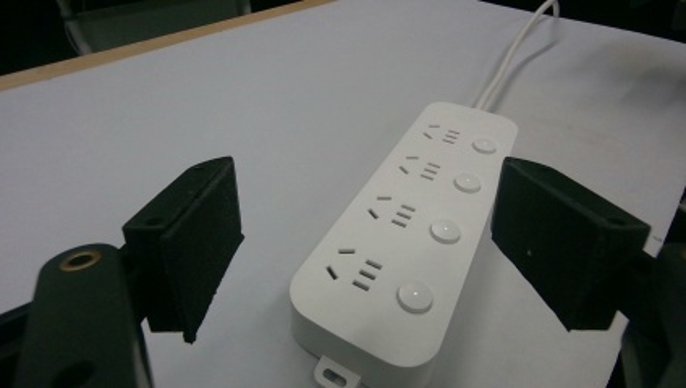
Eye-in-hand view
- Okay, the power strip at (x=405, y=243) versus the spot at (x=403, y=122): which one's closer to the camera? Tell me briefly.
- The closer one is the power strip at (x=405, y=243).
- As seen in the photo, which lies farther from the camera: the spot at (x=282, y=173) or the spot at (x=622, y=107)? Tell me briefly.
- The farther one is the spot at (x=622, y=107).
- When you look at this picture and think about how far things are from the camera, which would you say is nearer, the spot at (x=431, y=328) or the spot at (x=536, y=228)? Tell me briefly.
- Going with the spot at (x=536, y=228).
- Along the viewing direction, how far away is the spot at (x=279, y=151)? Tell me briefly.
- Close to 28.1 centimetres.
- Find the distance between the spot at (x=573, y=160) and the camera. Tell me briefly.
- It's roughly 27.0 centimetres from the lens.
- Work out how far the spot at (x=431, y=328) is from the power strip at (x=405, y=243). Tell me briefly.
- 4.4 centimetres or so.
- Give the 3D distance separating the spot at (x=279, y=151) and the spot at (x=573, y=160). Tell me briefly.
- They're about 23.0 centimetres apart.
